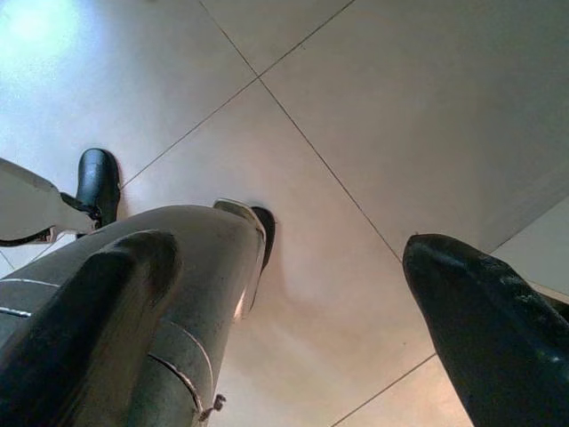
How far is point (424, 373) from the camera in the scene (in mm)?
603

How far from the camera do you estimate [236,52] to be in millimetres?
591

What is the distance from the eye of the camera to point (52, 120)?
24.96 inches

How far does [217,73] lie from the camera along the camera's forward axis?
599mm

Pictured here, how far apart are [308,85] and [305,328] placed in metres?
0.410

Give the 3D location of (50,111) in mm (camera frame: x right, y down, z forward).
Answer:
(-413, -173, 632)

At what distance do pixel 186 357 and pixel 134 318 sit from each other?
0.050 m

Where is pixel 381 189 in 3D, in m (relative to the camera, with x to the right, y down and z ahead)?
(0.163, -0.033, 0.603)

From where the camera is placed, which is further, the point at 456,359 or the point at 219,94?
the point at 219,94

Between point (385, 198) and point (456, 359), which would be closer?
point (456, 359)

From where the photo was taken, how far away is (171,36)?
596mm

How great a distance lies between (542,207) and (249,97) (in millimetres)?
509

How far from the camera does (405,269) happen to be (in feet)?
0.333

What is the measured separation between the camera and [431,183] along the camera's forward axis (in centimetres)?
59.4

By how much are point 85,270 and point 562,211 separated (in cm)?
64.0

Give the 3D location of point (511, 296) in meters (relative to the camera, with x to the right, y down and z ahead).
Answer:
(0.041, 0.016, 0.064)

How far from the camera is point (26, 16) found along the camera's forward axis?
61.5 centimetres

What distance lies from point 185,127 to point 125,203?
0.550 feet

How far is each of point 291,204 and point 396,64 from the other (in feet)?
0.921

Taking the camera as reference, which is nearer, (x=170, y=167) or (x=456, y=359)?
(x=456, y=359)

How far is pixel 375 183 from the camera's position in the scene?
1.975ft
